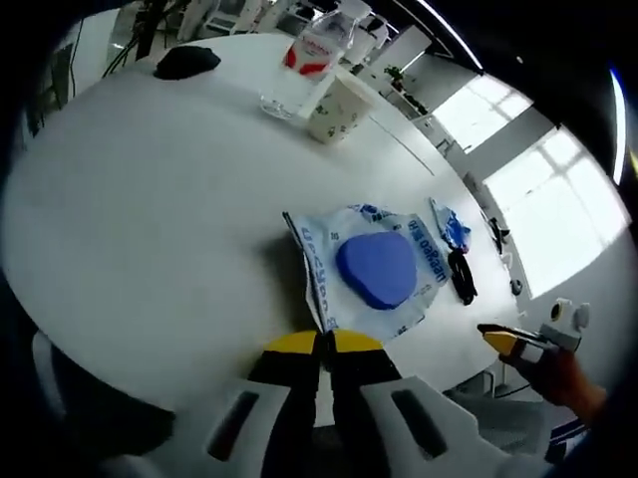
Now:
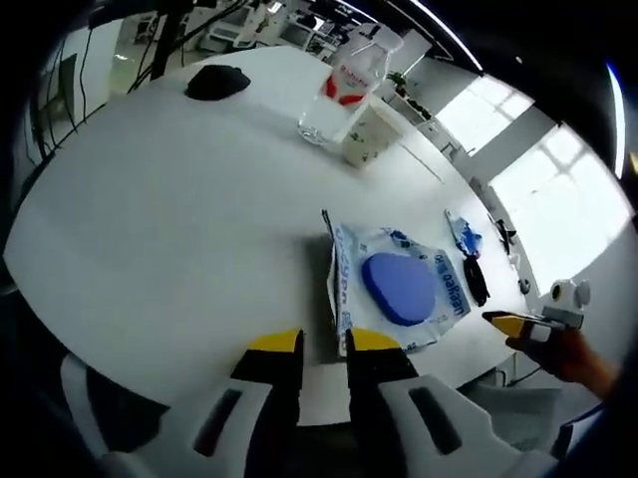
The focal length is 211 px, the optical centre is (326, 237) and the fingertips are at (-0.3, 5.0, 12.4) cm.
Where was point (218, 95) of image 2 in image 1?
[186, 74]
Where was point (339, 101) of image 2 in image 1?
[299, 70]
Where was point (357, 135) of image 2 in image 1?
[321, 108]
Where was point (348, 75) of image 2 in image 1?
[308, 43]
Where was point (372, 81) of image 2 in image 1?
[335, 49]
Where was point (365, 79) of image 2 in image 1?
[326, 47]
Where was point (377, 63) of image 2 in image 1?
[342, 32]
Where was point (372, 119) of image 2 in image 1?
[338, 91]
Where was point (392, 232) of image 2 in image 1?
[361, 208]
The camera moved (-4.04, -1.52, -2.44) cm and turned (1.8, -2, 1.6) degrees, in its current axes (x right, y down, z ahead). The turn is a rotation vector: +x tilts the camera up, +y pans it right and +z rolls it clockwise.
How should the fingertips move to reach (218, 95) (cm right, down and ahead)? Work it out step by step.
Match in image 1: (186, 74)
Lens distortion: too large to triangulate
Depth ~ 18.9 cm
Right of the camera ~ -13.1 cm
Down from the camera ~ -17.5 cm
From the fingertips = (right, down, depth) - fingertips = (-13.1, -17.5, 18.9) - (-0.3, 5.0, 12.4) = (-12.8, -22.5, 6.5) cm
Between the fingers? no
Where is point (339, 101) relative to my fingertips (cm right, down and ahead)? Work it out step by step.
Match in image 1: (299, 70)
Lens distortion: too large to triangulate
Depth ~ 19.9 cm
Right of the camera ~ 1.5 cm
Down from the camera ~ -15.2 cm
From the fingertips = (right, down, depth) - fingertips = (1.5, -15.2, 19.9) - (-0.3, 5.0, 12.4) = (1.8, -20.2, 7.5) cm
Between the fingers? no
